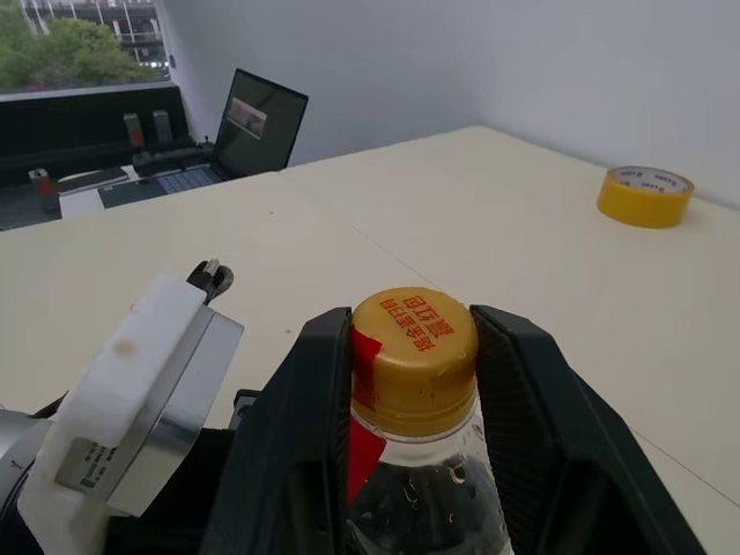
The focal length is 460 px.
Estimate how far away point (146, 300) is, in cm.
10.3
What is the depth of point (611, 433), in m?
0.063
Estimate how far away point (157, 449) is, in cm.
9.2
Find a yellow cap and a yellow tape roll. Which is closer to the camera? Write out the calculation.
Yellow cap: at (414, 338), depth ≈ 8.9 cm
Yellow tape roll: at (645, 197), depth ≈ 46.7 cm
Comparison: 8.9 < 46.7
Closer to the camera: yellow cap
